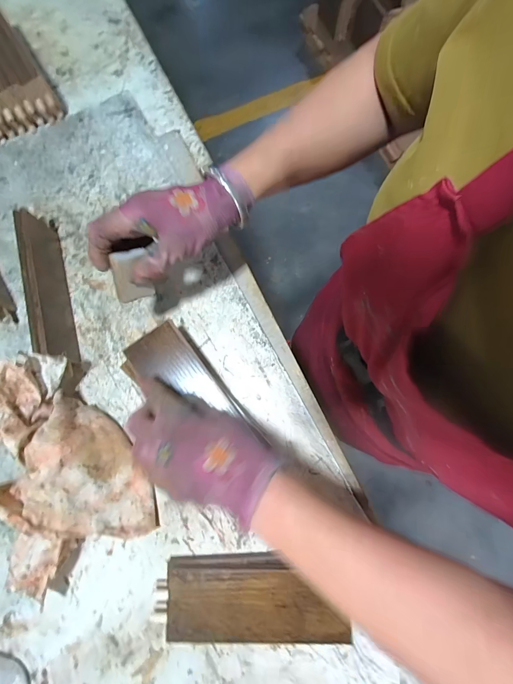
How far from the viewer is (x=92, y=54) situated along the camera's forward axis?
0.529 m

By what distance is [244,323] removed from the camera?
1.340 feet

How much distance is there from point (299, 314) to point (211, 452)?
111.6cm

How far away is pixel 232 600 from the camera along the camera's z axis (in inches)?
12.54

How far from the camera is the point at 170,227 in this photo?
0.281 meters

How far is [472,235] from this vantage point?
152mm

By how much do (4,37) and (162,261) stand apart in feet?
1.629

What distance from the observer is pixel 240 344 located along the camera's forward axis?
404mm

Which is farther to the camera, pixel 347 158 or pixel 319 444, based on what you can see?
pixel 319 444

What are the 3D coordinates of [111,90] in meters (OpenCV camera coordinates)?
(-0.237, -0.413, 0.516)

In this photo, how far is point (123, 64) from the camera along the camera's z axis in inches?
20.58

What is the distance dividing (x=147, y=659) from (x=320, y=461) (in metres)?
0.275

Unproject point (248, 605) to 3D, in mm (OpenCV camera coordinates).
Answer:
(-8, 265, 317)

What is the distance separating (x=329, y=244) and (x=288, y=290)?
0.994ft

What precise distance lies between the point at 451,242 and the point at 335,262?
1.377 meters

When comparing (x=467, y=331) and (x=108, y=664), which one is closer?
(x=467, y=331)

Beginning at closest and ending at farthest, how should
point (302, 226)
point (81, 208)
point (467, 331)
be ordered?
1. point (467, 331)
2. point (81, 208)
3. point (302, 226)

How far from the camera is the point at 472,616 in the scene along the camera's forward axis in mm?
185

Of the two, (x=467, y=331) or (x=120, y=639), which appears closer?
(x=467, y=331)

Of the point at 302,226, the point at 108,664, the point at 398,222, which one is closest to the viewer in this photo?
the point at 398,222

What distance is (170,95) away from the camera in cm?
50.0

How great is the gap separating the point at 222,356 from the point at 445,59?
32.1 cm

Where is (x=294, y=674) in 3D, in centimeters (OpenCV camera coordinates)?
(4.1, 35.2, 33.5)
